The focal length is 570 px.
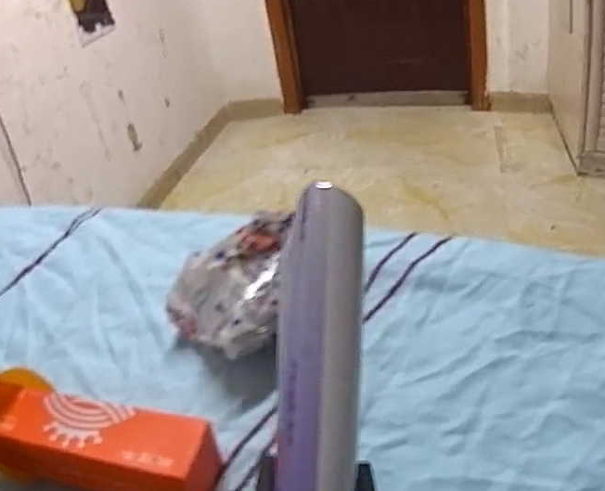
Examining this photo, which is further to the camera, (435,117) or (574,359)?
(435,117)

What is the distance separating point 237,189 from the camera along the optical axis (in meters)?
2.059

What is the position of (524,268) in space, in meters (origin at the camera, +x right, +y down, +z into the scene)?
(0.098, 0.008, 0.241)

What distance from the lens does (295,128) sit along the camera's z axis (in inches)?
95.85

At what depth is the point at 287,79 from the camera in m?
2.510

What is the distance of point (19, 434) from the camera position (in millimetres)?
171

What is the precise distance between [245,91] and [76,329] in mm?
2487

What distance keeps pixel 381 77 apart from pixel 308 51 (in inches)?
13.49

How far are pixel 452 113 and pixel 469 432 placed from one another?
7.727ft

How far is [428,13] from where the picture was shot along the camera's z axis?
2253 mm

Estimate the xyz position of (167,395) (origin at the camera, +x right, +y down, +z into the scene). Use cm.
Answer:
(-5.4, 5.8, 21.6)

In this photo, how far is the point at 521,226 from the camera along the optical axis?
63.34 inches

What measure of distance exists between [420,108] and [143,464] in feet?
8.068

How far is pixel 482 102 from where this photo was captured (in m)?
2.358

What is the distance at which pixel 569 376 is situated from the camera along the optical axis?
0.190 meters

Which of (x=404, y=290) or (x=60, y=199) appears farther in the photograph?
(x=60, y=199)

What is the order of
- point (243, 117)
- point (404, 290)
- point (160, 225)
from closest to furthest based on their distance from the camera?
point (404, 290), point (160, 225), point (243, 117)

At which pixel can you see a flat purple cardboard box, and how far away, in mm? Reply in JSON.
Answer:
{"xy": [319, 465], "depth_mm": 89}
